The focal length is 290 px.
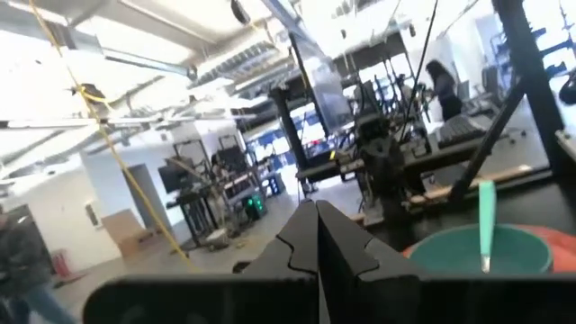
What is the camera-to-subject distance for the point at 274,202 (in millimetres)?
5519

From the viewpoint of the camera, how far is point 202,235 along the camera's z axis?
4489 millimetres

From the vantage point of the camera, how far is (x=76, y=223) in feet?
17.574

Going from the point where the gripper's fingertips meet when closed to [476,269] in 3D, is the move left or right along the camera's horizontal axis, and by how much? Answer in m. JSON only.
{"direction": "right", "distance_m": 0.236}

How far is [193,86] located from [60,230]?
364.0 cm

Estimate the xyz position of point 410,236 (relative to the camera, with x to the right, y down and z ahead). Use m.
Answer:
(0.253, 0.151, 0.610)

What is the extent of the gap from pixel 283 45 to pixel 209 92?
5.447 feet

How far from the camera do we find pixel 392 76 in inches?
197.33

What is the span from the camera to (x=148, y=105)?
476.7cm

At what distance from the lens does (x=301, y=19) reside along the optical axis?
3.823 meters

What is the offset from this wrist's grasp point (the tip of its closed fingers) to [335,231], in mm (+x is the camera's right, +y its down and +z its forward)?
(2, -1, -30)

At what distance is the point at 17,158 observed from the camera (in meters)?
4.857

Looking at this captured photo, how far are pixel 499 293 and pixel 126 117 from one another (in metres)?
5.611

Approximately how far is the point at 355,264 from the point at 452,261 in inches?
15.85

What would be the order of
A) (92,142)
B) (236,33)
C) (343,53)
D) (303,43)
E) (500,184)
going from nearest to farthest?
1. (500,184)
2. (303,43)
3. (236,33)
4. (343,53)
5. (92,142)

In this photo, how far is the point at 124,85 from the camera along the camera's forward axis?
4.266 m

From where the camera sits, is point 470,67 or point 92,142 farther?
point 92,142

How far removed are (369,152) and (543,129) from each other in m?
0.384

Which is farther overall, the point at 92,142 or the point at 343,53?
the point at 92,142

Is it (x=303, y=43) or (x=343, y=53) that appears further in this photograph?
(x=343, y=53)

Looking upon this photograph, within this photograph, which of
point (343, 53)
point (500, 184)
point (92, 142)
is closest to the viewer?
point (500, 184)

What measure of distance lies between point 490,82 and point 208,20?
13.795 feet

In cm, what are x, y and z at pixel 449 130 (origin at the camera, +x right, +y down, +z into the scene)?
(60.7, -12.8, 110.4)

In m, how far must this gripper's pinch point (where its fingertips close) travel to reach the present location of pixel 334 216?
0.020

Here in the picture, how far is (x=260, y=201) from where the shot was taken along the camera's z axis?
16.798 feet

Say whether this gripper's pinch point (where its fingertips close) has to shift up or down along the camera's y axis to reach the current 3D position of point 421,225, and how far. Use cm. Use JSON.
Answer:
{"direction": "down", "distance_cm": 11.6}

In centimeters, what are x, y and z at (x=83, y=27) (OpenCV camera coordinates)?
(-218.5, -144.4, 303.6)
